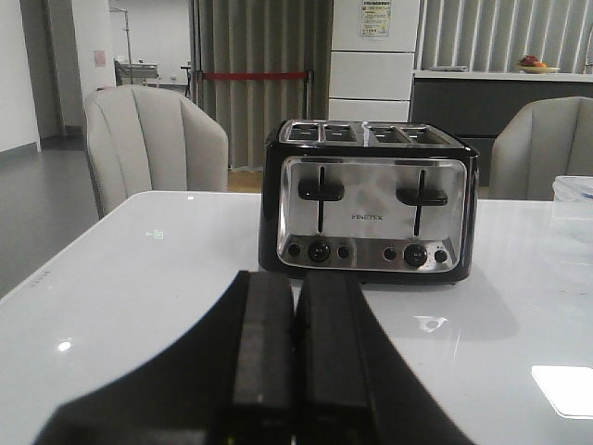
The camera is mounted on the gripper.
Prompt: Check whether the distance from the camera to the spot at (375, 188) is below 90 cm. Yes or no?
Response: yes

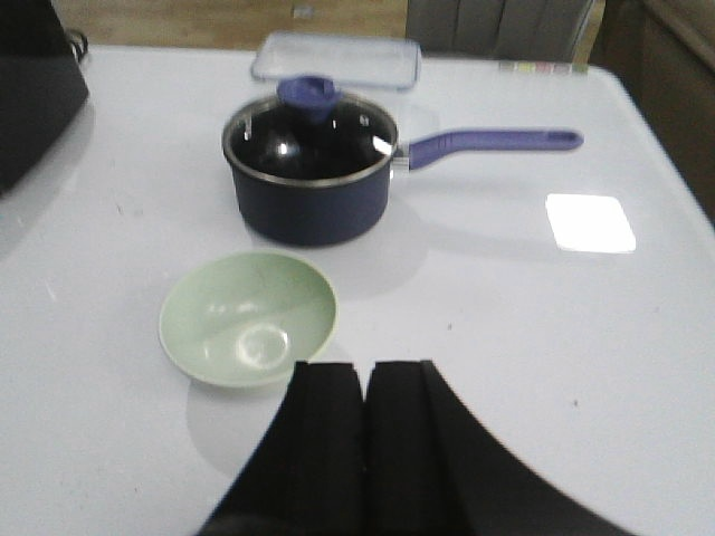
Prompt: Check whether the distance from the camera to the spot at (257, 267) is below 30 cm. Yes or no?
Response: no

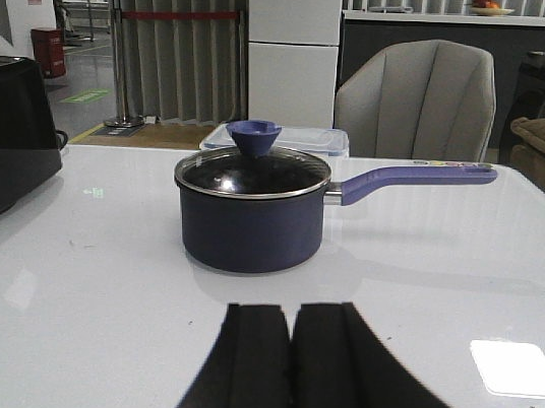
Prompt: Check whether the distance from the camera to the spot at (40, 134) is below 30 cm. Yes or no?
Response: no

